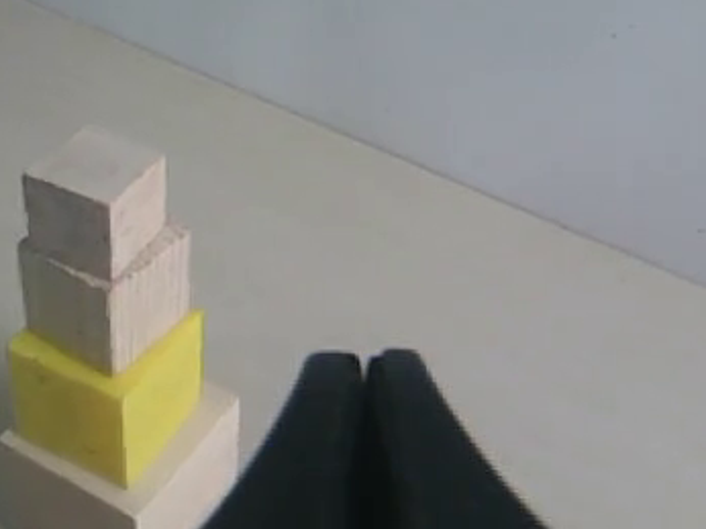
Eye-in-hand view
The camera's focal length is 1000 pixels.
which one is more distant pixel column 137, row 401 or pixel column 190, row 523 pixel column 190, row 523
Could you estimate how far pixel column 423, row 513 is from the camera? approx. 0.084 m
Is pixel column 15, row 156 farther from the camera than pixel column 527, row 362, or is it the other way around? pixel column 15, row 156
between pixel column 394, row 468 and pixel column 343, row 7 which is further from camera pixel column 343, row 7
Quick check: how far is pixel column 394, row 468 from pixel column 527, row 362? approx. 0.572 m
